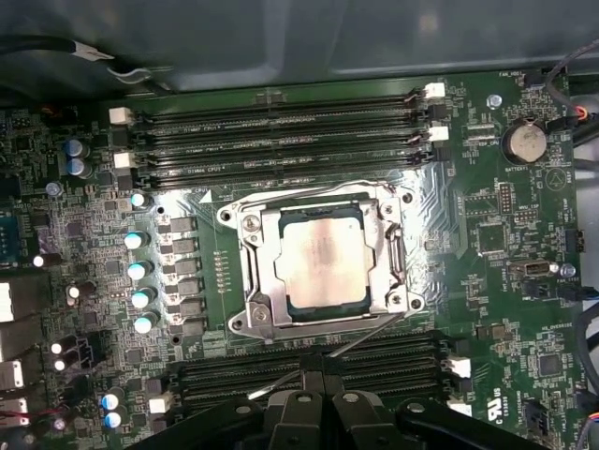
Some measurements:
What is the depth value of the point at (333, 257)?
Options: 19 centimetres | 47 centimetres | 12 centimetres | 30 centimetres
19 centimetres
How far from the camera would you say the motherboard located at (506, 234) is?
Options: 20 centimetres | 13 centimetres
20 centimetres
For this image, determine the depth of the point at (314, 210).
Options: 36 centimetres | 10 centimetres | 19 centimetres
19 centimetres
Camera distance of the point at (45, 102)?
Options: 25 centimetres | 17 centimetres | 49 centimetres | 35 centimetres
17 centimetres
